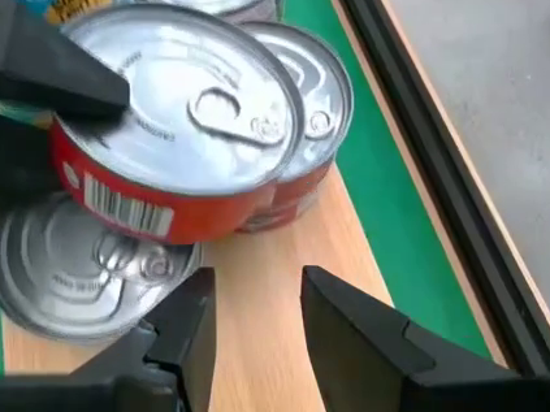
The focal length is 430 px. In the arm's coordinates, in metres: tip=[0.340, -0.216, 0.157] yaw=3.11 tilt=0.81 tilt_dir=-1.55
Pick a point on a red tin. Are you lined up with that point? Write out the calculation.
Red tin: pixel (168, 147)
Where the gripper would land, going straight down: (245, 354)
Gap right in the image ≈ -0.023 m
Gap up in the image ≈ 0.043 m
Image right, in the arm's axes = (cos(yaw), sin(yaw)) = (cos(3.11), sin(3.11)) = (-1.000, 0.032)
Image up, in the arm's axes = (-sin(yaw), cos(yaw)) = (-0.032, -1.000)
Move = gap right × image right + gap up × image up = -0.023 × (-1.000, 0.032) + 0.043 × (-0.032, -1.000) = (0.022, -0.044) m
Target = tip + move = (0.340, -0.216) + (0.022, -0.044) = (0.362, -0.260) m
Distance to move = √(0.022² + (-0.044)²) = 0.049 m
Lined up (within 0.02 m)? 0.049 ≥ 0.02, so no
